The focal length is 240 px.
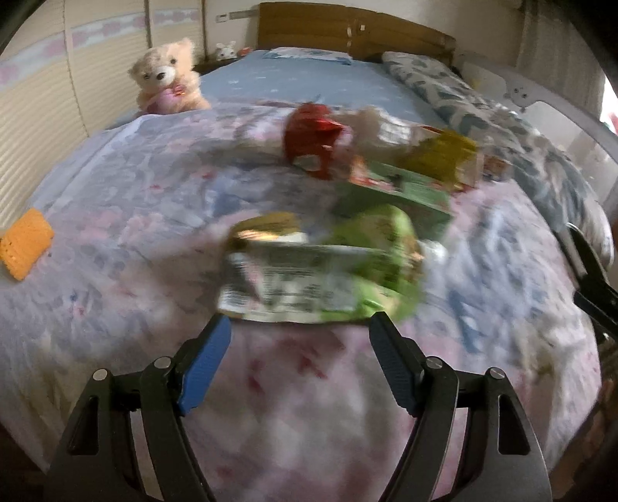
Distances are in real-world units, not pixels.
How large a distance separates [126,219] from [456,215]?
1.028 feet

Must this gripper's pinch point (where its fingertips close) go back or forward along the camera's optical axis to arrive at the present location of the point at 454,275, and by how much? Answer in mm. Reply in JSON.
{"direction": "forward", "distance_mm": 20}

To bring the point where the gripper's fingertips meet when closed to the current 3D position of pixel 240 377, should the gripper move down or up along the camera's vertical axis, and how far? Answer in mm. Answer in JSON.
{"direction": "down", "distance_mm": 28}

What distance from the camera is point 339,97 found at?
655mm

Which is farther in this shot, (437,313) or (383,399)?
(437,313)

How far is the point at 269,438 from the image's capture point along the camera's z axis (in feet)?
0.290

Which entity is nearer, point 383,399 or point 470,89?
point 383,399

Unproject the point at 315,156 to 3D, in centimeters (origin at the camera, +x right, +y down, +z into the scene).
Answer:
(1.6, -9.0, 20.6)

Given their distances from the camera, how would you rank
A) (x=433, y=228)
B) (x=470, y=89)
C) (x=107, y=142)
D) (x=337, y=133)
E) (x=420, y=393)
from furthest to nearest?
(x=470, y=89) → (x=107, y=142) → (x=337, y=133) → (x=433, y=228) → (x=420, y=393)

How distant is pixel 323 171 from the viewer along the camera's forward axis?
21.1 centimetres

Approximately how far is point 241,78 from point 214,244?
1030 millimetres

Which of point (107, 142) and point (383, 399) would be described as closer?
point (383, 399)

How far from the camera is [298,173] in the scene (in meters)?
0.216

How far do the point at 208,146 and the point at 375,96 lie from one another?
2.526ft

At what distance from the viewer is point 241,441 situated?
0.284 ft

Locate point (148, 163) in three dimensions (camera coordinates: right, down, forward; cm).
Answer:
(-18.2, -11.0, 23.5)

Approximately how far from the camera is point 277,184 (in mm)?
205

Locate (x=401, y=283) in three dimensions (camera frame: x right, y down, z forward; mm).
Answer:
(62, 18, 135)

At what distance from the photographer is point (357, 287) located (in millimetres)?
128

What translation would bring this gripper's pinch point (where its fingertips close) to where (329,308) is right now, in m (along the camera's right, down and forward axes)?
(0.017, -0.006, -0.006)

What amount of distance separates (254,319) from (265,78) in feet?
3.448

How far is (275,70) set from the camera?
3.126 feet

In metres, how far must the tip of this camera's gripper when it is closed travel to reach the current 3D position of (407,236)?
0.080

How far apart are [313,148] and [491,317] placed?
205 millimetres

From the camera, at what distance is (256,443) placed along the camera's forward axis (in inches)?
3.41

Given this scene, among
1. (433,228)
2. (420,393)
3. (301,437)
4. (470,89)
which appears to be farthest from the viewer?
(470,89)

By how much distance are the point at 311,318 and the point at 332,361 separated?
0.085ft
